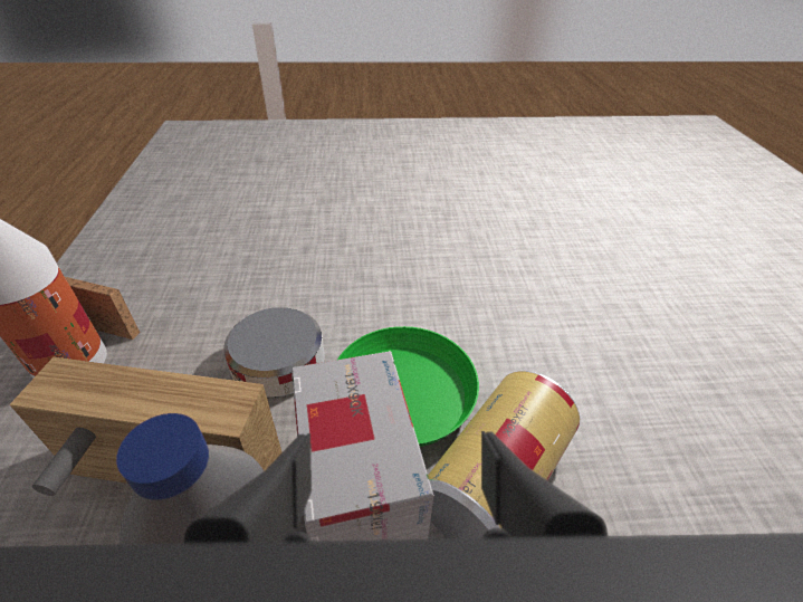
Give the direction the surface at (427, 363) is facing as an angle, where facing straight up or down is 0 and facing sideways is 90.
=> 0°.
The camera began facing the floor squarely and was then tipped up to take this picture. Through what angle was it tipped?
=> 48°.
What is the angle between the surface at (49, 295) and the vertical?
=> 0°.
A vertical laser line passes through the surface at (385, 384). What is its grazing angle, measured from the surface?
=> 90°.
